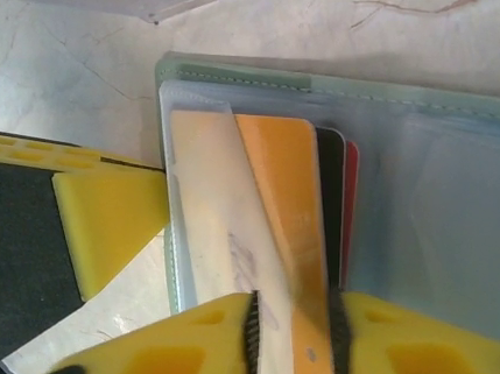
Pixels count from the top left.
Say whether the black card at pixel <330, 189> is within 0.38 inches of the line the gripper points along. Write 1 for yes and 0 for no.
0

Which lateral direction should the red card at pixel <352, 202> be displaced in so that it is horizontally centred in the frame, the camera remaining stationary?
left

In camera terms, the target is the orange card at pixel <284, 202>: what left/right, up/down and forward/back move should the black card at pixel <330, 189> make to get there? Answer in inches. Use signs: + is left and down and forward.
0.4, 0.1, 0.1

